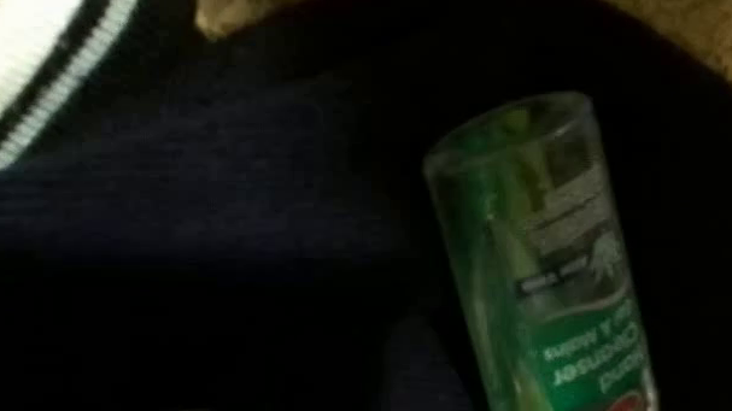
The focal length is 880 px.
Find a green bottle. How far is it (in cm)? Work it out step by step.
Location: (515, 169)
Edges: (474, 348), (638, 312)
Size in the image = √((638 − 474)² + (348 − 312)²) = 168 px
Real size ≈ 3.6 cm
Distance = focal length × real size ÷ size in the image = 880 × 3.6 ÷ 168 = 18.9 cm
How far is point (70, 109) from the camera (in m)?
0.17
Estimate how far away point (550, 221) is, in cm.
17.6
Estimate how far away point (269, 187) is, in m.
0.17
